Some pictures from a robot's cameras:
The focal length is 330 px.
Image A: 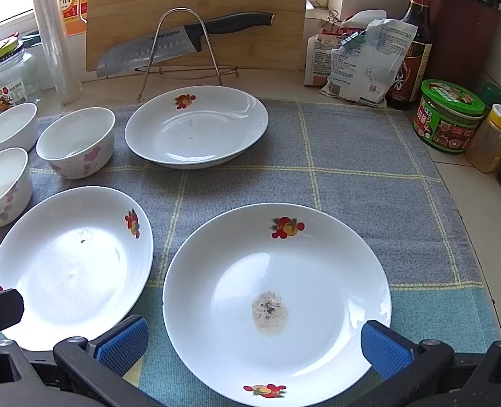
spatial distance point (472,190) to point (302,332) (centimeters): 31.9
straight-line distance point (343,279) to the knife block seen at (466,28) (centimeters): 44.7
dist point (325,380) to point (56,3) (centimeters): 62.6
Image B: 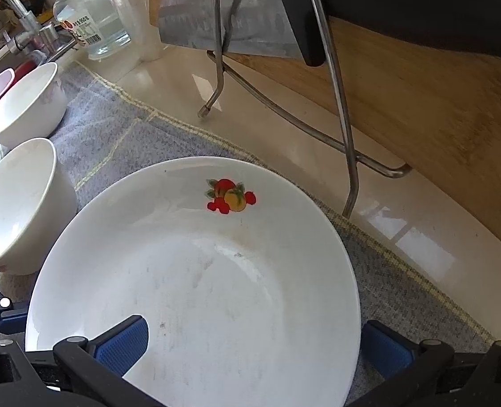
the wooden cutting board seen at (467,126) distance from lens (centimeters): 10.0
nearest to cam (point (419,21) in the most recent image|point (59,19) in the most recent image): point (419,21) in the most recent image
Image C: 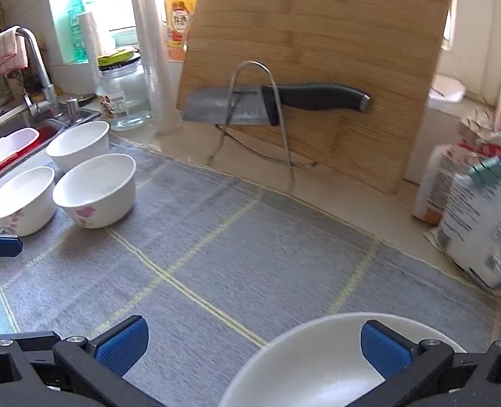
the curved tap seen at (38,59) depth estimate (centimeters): 67.3
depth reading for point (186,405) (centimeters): 20.1
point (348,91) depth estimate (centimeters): 28.0
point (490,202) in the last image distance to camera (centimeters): 23.6
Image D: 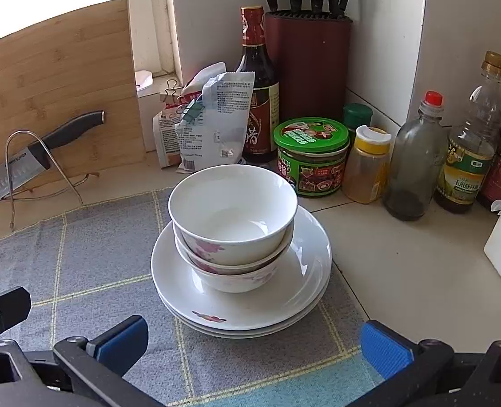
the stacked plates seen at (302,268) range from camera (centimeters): 31.5
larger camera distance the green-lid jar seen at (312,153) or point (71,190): point (71,190)
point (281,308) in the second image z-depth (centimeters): 15.2
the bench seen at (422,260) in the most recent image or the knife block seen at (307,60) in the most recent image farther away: knife block
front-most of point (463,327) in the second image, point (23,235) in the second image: point (463,327) in the second image
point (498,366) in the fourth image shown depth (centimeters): 6.2
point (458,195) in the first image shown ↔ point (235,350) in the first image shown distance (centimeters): 33.9
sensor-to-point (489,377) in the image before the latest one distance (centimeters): 5.9
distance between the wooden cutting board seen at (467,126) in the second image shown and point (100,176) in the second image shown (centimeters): 24.5
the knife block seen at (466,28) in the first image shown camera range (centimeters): 38.6
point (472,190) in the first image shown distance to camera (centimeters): 38.2
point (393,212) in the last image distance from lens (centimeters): 41.5
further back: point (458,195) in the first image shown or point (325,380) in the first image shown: point (458,195) in the first image shown
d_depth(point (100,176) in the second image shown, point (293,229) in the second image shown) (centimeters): 8.7
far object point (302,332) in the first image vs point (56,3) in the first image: point (56,3) in the first image
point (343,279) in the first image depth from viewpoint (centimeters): 27.6
